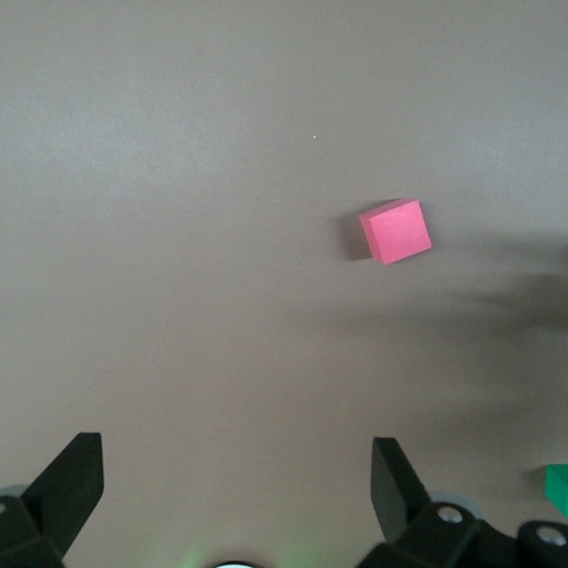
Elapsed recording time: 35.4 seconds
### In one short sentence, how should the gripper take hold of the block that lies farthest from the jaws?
Rotate the jaws to align with two opposite faces, then close them gently.

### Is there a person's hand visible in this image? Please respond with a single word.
No

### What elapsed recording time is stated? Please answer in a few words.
35.4 seconds

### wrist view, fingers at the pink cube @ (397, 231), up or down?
up

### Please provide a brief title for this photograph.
Gripper Above Coloured Blocks

